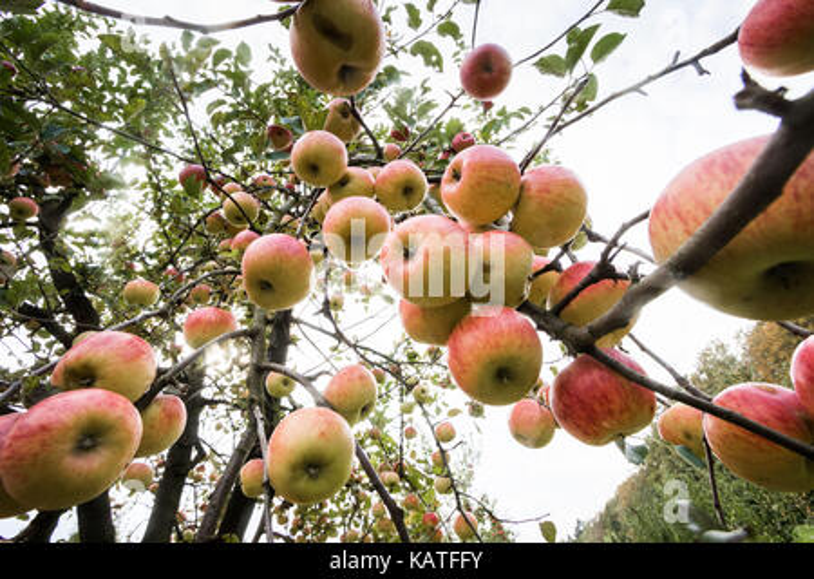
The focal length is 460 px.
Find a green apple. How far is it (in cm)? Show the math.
Position in the image: (107, 364)
Edges: (55, 368), (156, 362)
Size in pixels = sqrt((156 - 55)**2 + (368 - 362)**2) = 101 px
True size ~ 7.8 cm
Distance from the camera = focal length * true size / size in pixels = 460 * 7.8 / 101 = 35.5 cm
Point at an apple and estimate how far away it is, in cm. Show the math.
Position in the image: (601, 400)
Edges: (552, 391), (653, 409)
Size in pixels = sqrt((653 - 552)**2 + (409 - 391)**2) = 103 px
True size ~ 7.3 cm
Distance from the camera = focal length * true size / size in pixels = 460 * 7.3 / 103 = 32.6 cm
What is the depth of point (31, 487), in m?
0.29
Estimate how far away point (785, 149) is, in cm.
16.9
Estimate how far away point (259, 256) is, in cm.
43.4
